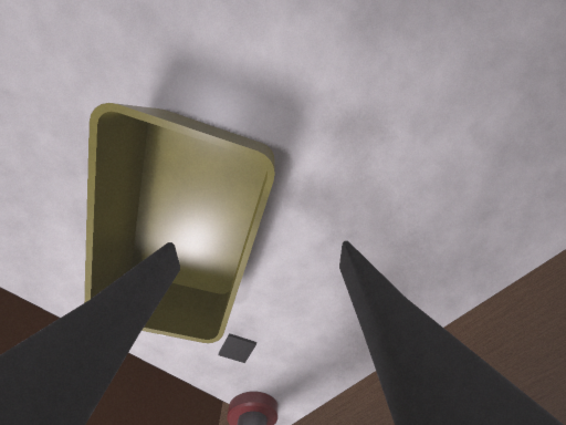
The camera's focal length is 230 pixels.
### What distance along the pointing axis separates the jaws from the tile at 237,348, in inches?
5.9in

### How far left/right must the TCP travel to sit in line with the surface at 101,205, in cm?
left 14.9cm

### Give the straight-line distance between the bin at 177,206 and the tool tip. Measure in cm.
21.0cm

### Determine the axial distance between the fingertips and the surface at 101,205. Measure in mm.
105mm

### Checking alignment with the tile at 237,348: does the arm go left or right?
left

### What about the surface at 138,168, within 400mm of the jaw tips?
yes

